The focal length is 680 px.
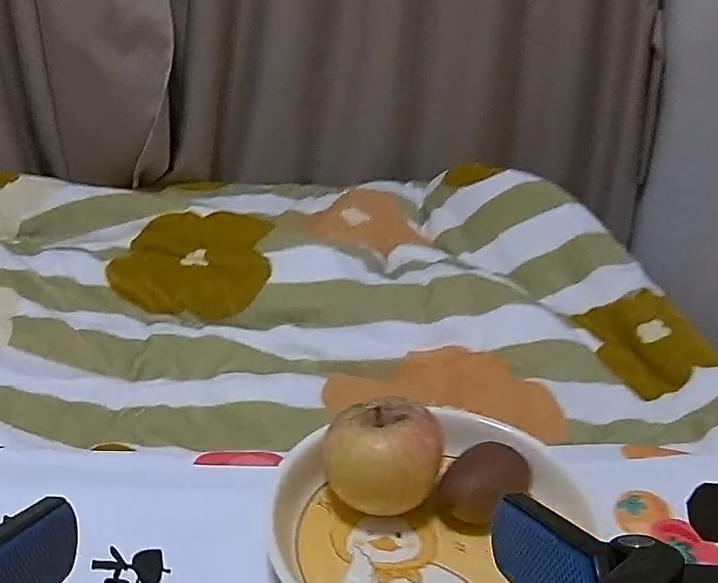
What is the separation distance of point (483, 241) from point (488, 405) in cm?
45.2

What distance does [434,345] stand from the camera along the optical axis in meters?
0.89

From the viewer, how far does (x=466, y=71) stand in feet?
4.50

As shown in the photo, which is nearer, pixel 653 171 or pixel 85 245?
pixel 85 245

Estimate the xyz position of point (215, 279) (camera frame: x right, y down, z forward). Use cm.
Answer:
(-20.7, -1.9, 97.6)

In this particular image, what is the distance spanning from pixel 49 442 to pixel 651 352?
2.609ft

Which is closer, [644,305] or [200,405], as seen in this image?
[200,405]

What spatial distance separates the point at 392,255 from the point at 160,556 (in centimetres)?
82.0

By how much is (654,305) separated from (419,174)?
63.1 centimetres

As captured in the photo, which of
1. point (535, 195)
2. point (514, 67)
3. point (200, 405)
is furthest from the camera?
point (514, 67)

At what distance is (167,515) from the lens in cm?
39.3

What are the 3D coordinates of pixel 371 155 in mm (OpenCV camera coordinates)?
(30, -288, 1433)

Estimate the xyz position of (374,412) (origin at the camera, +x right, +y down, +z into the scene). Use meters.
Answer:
(0.010, 0.070, 0.398)

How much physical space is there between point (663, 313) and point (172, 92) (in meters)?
0.95

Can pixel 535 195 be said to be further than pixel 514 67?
No

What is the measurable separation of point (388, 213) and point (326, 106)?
11.61 inches

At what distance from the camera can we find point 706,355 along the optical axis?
0.86 m

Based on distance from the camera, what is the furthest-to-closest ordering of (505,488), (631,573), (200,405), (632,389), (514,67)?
1. (514,67)
2. (632,389)
3. (200,405)
4. (505,488)
5. (631,573)

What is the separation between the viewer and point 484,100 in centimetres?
139.7

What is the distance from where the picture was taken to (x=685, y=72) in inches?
49.62

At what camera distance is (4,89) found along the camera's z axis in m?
1.22

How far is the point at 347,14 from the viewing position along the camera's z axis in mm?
1291

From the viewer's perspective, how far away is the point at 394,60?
133.5 centimetres
